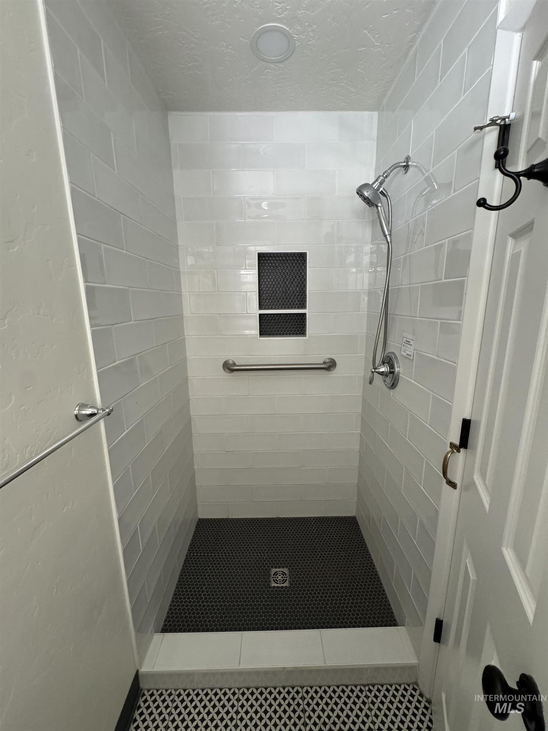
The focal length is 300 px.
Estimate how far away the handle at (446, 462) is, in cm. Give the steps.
Opposite edges: (452, 442), (448, 486)
True size ≈ 14.2 cm
Size in pixels = sqrt((452 - 448)^2 + (486 - 442)^2) = 44 px
Distance = focal length * true size / size in pixels = 300 * 14.2 / 44 = 96.8 cm
